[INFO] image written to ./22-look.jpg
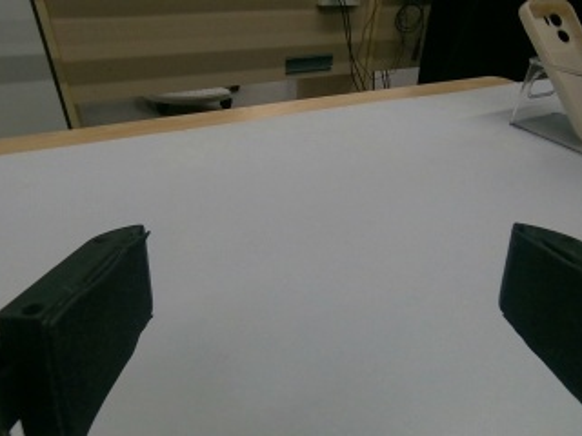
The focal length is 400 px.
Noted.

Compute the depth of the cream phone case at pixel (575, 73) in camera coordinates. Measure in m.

0.40 metres.

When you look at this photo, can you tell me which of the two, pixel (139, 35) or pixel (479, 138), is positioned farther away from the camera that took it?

Pixel (139, 35).

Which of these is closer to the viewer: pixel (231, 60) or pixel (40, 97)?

Pixel (40, 97).

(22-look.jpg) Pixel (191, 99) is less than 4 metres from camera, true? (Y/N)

Y.

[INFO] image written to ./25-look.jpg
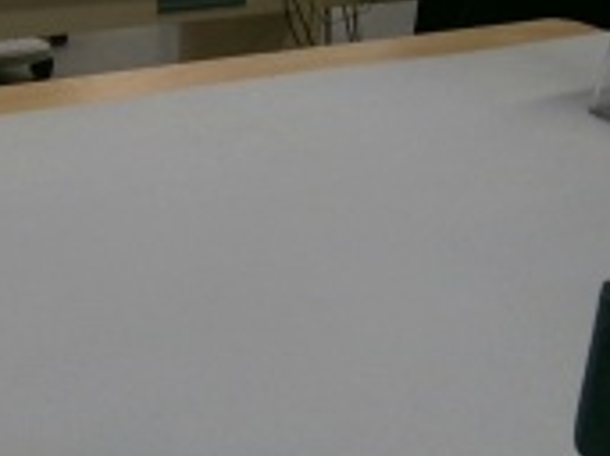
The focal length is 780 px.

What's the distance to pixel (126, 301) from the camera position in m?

0.28 metres.

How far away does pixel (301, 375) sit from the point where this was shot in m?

0.26 metres.

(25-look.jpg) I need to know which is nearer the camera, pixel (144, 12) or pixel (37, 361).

Pixel (37, 361).

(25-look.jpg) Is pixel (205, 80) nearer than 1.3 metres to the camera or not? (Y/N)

Y.

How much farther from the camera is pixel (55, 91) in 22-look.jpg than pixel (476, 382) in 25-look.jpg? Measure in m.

0.95 metres.

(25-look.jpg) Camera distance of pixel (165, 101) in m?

0.46 metres.

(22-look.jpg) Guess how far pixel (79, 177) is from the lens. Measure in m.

0.33 metres.

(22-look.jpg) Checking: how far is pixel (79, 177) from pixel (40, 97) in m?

1.13 metres.

